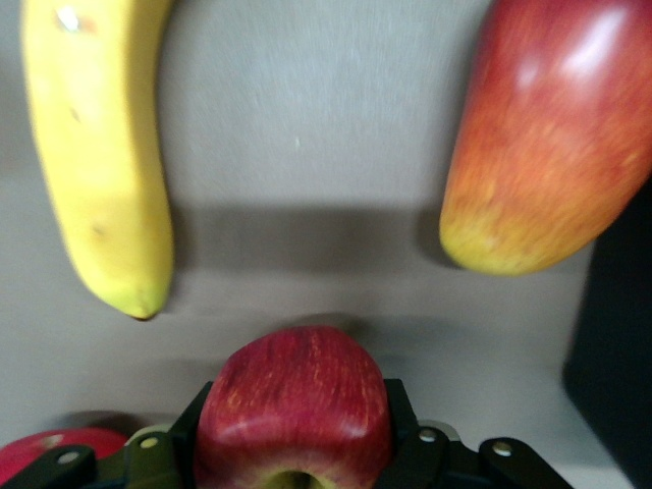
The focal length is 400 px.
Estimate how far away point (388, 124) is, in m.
0.158
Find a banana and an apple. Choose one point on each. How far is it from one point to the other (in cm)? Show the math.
Banana: pixel (89, 50), depth ≈ 12.1 cm
Apple: pixel (295, 417), depth ≈ 11.2 cm
Offset in the image plane ≈ 12.7 cm
Depth offset = 12.1 − 11.2 = 0.9 cm
Total distance = √(offset in the image plane² + depth offset²) = √(12.7² + 0.9²) = 12.7 cm
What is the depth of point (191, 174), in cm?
16.5
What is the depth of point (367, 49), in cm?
15.1
